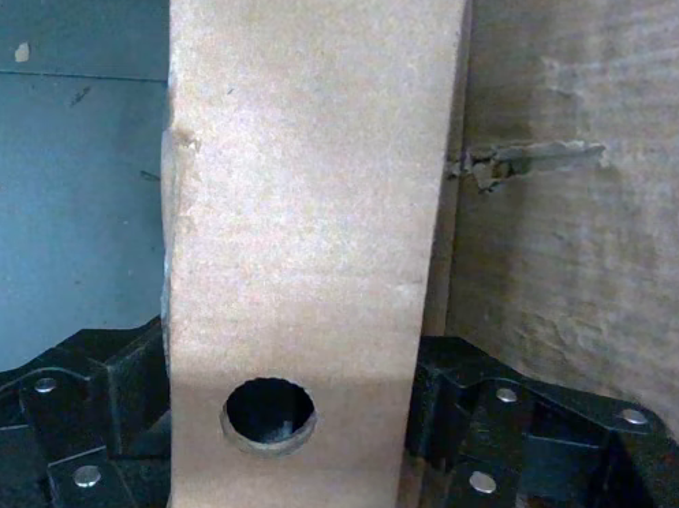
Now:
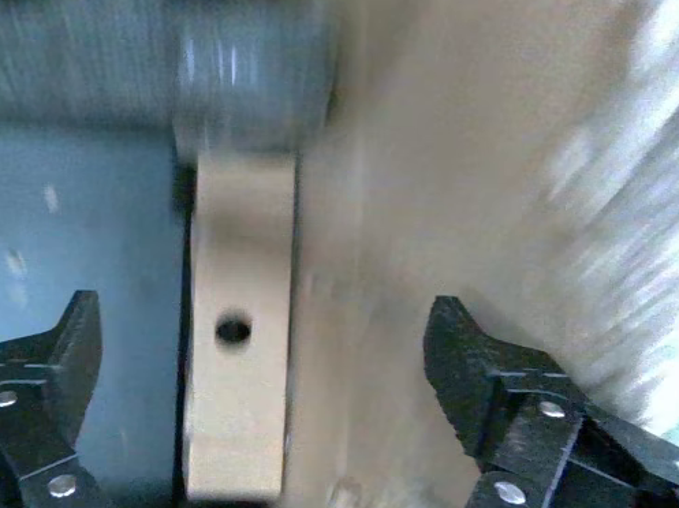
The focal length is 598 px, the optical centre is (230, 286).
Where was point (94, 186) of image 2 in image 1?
[80, 46]
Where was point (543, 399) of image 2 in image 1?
on the gripper
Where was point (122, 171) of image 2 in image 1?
[115, 26]
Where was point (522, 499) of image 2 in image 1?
on the gripper
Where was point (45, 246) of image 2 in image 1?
[19, 125]
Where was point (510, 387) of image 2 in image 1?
on the gripper
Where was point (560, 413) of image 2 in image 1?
on the gripper
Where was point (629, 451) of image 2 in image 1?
on the gripper
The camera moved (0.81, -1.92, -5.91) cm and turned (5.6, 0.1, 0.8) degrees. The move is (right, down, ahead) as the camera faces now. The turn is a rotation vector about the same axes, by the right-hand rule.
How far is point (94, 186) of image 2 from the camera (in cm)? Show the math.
Match in image 1: (80, 46)
Lens distortion: small
With the camera's turn undone = (80, 46) rotated by (-5.6, -0.1, -0.8) degrees = (81, 113)
Parallax in y = 113 - 186 = -73 px
Pixels from centre = 113 - 286 = -173 px
Depth = (focal length * move down - pixels from centre * move ahead) / parallax = (598 * (-1.92) - (-173) * (-5.91)) / (-73) = (-1148.16 - 1022.43) / (-73) = -2170.59 / (-73) = 29.7 cm
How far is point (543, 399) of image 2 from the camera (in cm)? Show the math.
Match in image 1: it moves with the camera, so can't triangulate
Estimated depth: about 10.9 cm
